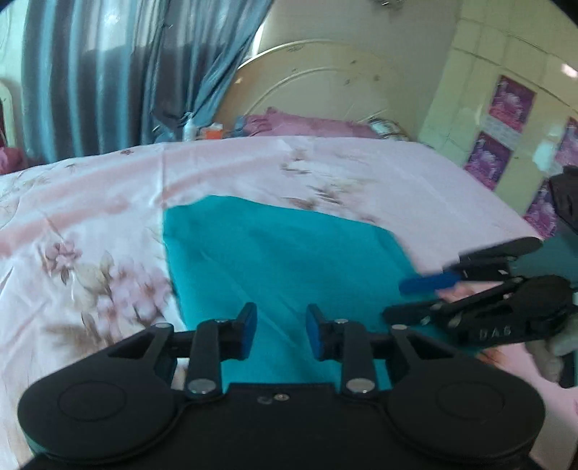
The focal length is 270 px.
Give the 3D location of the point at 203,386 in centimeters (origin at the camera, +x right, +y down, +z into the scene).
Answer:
(-2.1, 3.6, 6.1)

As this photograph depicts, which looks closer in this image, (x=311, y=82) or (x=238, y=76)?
(x=238, y=76)

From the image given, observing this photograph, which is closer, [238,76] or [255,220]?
[255,220]

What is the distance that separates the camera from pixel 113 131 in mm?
1133

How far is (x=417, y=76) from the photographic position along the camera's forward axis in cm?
179.9

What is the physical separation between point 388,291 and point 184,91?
1444 mm

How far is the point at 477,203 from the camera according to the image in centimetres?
56.0

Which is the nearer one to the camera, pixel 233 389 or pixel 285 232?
pixel 233 389

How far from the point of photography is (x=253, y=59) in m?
1.250

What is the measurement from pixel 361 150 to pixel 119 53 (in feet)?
4.072

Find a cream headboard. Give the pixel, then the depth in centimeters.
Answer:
[318,82], 152.0 centimeters

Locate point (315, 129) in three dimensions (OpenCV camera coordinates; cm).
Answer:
(20.3, -72.2, 155.3)

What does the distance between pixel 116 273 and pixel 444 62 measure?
116.02 inches

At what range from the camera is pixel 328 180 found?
17.84 inches

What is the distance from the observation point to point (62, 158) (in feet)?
3.359

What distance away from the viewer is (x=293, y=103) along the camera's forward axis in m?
1.550

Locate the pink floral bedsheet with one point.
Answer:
(91, 202)

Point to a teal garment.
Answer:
[281,253]

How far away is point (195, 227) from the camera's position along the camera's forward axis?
272 millimetres
